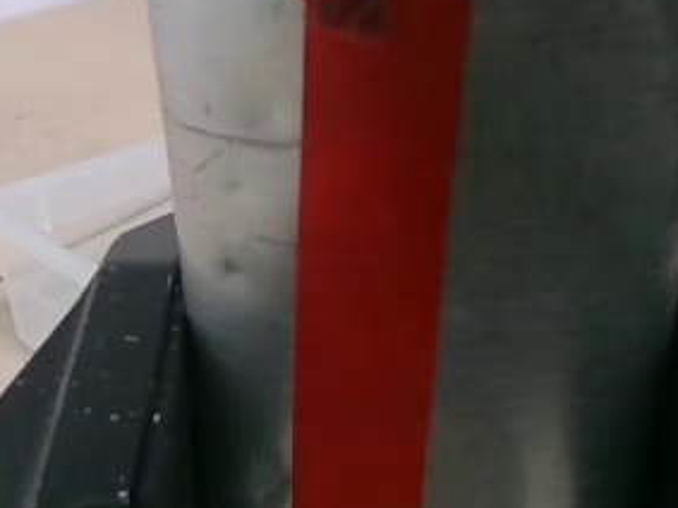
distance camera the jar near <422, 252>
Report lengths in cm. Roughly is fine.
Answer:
Roughly 6 cm.
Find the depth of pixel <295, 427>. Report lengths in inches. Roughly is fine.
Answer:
Close to 3 in.
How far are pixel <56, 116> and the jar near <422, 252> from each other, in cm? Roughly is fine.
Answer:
Estimated: 45 cm.
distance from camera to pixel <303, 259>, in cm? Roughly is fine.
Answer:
Its depth is about 6 cm.
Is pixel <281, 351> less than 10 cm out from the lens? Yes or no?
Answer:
yes
